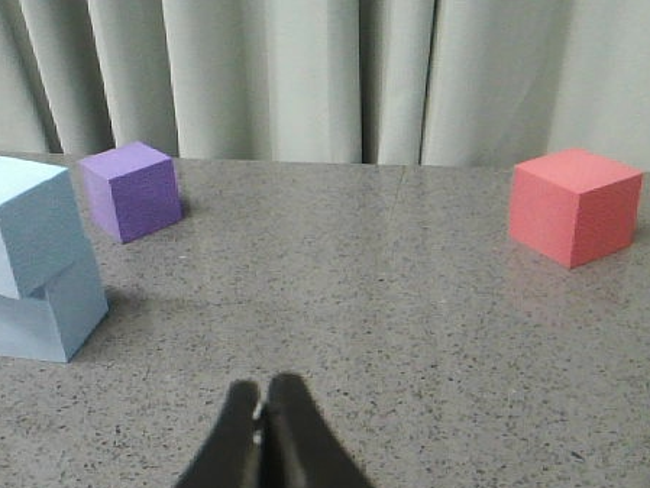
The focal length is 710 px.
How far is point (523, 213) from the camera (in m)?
0.534
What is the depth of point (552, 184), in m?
0.498
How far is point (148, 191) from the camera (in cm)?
59.5
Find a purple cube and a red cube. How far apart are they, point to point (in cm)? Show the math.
Purple cube: pixel (129, 181), depth ≈ 58.1 cm
Red cube: pixel (573, 196), depth ≈ 48.5 cm
Offset across the image ≈ 32.0 cm
Depth offset = 58.1 - 48.5 = 9.6 cm
Straight-line distance = √(offset across the image² + depth offset²) = √(32.0² + 9.6²) = 33.4 cm
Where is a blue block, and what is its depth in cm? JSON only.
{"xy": [3, 217], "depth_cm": 39.8}
